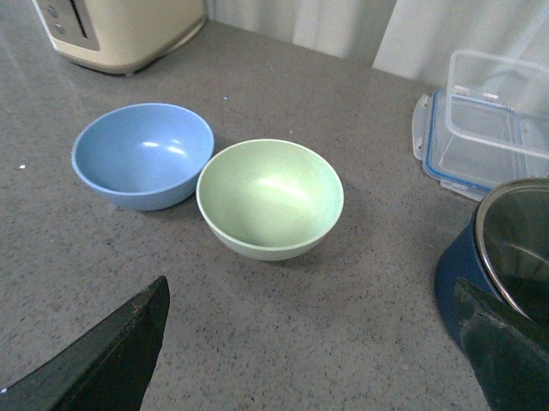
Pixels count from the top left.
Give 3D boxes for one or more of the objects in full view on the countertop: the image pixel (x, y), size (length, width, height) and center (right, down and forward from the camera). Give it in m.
1. light green bowl: [264, 199]; [0.133, 0.129, 0.056]; [-0.006, 0.002, 0.335] m

